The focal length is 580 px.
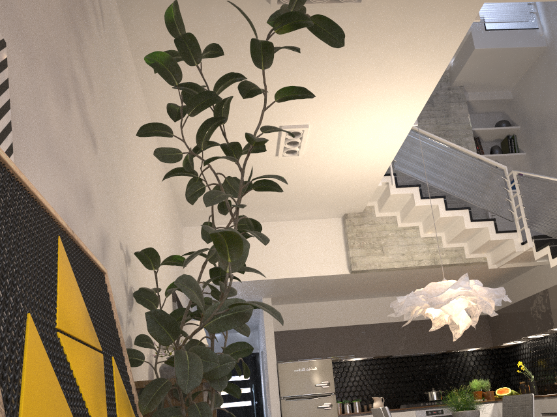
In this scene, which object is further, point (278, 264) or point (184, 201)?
point (278, 264)

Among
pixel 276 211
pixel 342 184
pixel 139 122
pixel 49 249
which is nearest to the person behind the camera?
pixel 49 249

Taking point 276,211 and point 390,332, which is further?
point 390,332

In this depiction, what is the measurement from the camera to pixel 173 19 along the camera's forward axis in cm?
338

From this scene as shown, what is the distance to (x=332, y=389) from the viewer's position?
27.7 ft

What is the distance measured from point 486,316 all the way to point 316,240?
345 centimetres

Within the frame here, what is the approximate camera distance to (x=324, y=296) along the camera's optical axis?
30.3ft

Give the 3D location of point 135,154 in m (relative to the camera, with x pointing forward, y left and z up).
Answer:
(4.13, 1.01, 0.38)

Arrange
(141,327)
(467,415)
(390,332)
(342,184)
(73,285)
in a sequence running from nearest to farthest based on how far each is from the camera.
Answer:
(73,285)
(141,327)
(467,415)
(342,184)
(390,332)

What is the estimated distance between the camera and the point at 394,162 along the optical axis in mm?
7326

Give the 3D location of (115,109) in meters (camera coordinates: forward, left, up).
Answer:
(3.47, 0.96, 0.58)

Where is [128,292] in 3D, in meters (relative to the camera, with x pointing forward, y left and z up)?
(3.45, 0.90, -0.51)

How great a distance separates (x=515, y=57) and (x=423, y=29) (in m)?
4.61

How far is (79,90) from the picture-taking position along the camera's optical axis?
2617mm

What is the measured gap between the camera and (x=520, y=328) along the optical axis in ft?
27.3

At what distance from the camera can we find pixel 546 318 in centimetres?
759

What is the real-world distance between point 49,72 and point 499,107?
27.6 feet

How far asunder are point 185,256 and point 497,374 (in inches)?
218

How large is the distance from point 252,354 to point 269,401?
3388 mm

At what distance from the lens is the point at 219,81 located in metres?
3.29

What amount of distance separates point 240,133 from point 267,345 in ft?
13.7

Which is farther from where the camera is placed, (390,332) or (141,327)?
(390,332)

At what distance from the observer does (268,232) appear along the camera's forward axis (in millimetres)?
8023
